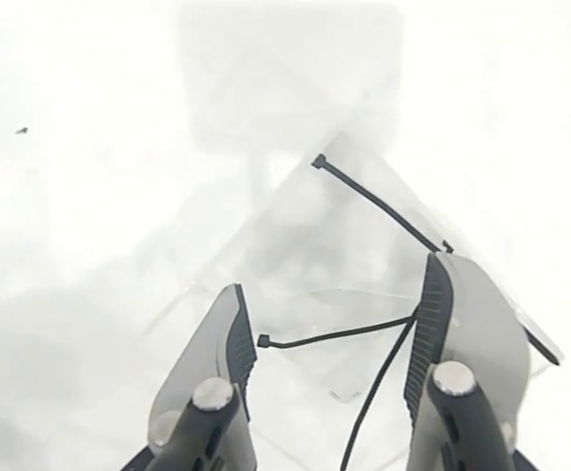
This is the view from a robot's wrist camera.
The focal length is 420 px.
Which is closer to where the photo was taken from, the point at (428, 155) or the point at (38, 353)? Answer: the point at (428, 155)
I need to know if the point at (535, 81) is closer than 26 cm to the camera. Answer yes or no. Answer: yes
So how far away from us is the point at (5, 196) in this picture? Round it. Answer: 17 cm
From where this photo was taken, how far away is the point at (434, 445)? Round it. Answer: 7 cm
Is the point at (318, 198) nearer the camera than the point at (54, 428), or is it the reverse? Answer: the point at (318, 198)
